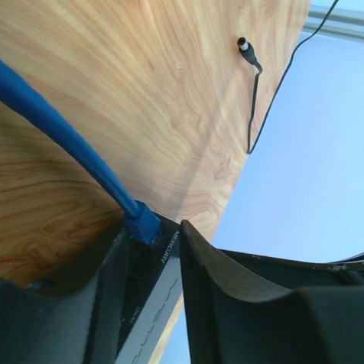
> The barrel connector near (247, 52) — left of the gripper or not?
Nope
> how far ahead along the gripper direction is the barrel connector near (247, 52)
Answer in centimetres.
12.2 centimetres
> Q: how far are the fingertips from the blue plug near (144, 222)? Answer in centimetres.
1.8 centimetres
